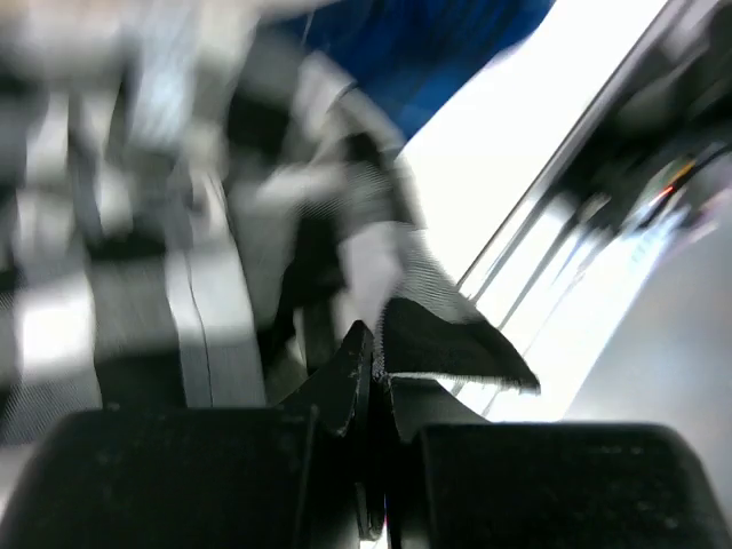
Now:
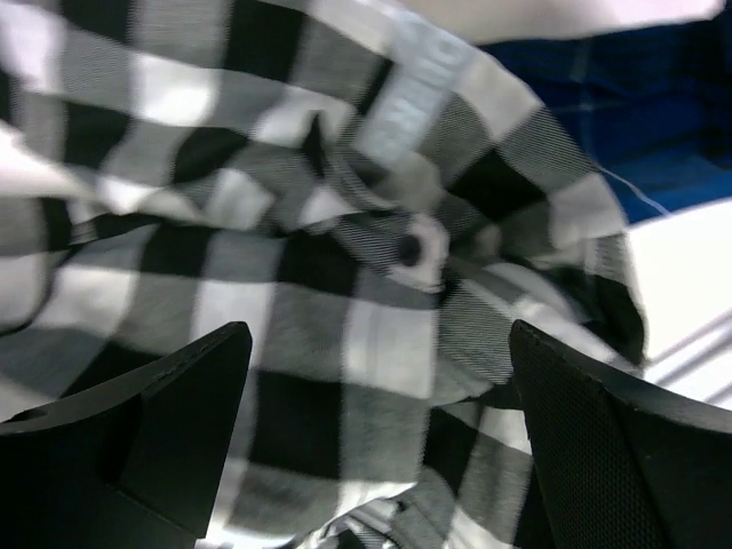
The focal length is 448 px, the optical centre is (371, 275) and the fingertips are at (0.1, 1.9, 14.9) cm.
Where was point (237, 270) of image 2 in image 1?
[58, 289]
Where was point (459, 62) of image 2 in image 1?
[184, 19]
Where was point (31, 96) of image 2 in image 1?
out of view
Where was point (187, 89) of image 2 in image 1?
out of view
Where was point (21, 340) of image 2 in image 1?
out of view
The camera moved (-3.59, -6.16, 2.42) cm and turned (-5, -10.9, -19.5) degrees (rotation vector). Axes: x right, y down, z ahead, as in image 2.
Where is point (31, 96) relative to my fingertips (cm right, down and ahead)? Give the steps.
Match in image 1: out of view, so can't triangulate
Depth ≈ 21.8 cm
Right of the camera ≈ -16.8 cm
Down from the camera ≈ -8.8 cm
Offset = (right, down, depth) − fingertips = (-16.8, -8.8, 21.8) − (0.1, 1.9, 14.9) = (-16.9, -10.7, 6.9) cm
Between the fingers? no
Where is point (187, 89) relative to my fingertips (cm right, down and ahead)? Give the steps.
Match in image 1: out of view, so can't triangulate
Depth ≈ 21.6 cm
Right of the camera = (x − centre x) × depth / focal length = (187 − 371) × 21.6 / 448 = -8.9 cm
Down from the camera = (y − centre y) × depth / focal length = (89 − 275) × 21.6 / 448 = -9.0 cm
Offset = (right, down, depth) − fingertips = (-8.9, -9.0, 21.6) − (0.1, 1.9, 14.9) = (-9.0, -10.9, 6.7) cm
Between the fingers? no
